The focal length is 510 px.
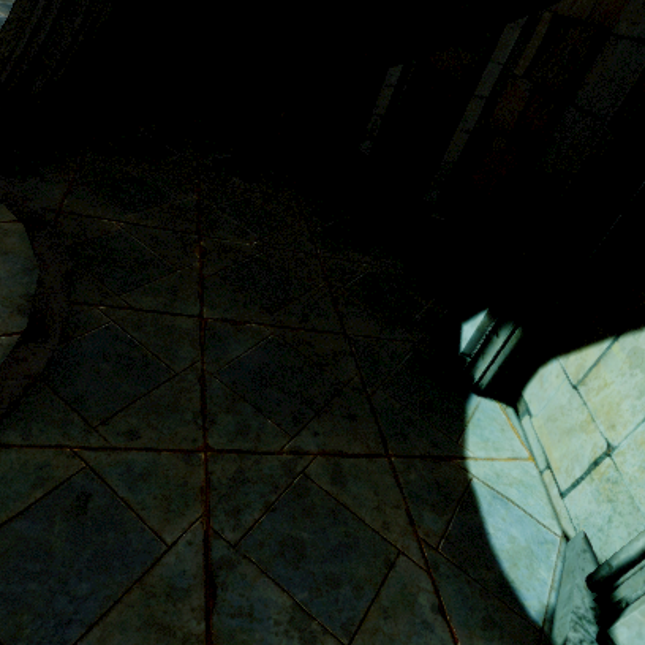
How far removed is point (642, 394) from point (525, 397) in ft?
2.91

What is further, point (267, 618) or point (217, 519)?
point (217, 519)

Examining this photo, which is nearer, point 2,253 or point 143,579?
point 143,579

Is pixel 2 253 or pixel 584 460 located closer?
pixel 584 460

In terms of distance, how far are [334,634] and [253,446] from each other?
0.84 metres

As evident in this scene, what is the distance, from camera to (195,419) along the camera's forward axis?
2435 millimetres

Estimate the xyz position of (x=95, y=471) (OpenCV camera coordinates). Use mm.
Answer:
(-921, 600, 2080)

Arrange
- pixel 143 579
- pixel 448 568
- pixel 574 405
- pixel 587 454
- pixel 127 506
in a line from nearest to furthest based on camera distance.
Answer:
pixel 143 579 → pixel 127 506 → pixel 448 568 → pixel 587 454 → pixel 574 405

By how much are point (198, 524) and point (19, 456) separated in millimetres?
757

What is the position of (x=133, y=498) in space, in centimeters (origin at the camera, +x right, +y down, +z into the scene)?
(-75, 69, 205)

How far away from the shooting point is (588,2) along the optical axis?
2.95 meters

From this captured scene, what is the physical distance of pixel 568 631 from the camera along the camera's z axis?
2.07 m

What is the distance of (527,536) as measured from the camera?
8.36 feet

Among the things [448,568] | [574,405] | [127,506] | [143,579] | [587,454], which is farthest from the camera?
[574,405]

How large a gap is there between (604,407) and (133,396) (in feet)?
7.60

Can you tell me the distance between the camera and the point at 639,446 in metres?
2.32

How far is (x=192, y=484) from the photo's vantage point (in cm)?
218

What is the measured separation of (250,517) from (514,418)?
1.87 metres

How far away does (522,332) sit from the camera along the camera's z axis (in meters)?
2.97

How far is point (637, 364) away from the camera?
243 cm

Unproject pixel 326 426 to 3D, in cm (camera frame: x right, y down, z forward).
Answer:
(2, 53, 267)

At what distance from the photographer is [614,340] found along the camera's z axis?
8.58ft

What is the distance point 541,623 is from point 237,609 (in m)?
1.30
